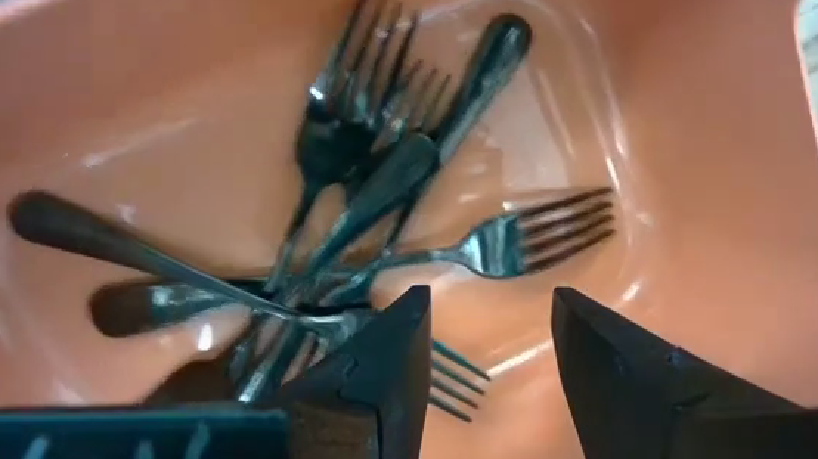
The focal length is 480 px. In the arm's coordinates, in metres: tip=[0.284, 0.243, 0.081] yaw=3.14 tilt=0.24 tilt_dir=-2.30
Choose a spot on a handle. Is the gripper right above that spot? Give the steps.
Handle: at (56, 225)
Going straight down, the gripper lands at: (443, 238)
Gap right in the image ≈ -0.136 m
Gap up in the image ≈ 0.011 m
Image right, in the arm's axes = (cos(yaw), sin(yaw)) = (cos(3.14), sin(3.14)) = (-1.000, 0.002)
Image up, in the arm's axes = (-sin(yaw), cos(yaw)) = (-0.002, -1.000)
Move = gap right · image right + gap up · image up = -0.136 · (-1.000, 0.002) + 0.011 · (-0.002, -1.000) = (0.136, -0.011) m
New position = tip + move = (0.284, 0.243) + (0.136, -0.011) = (0.420, 0.232) m
Length of the move = √(0.136² + (-0.011)²) = 0.136 m
Lined up (within 0.02 m)? 0.136 ≥ 0.02, so no
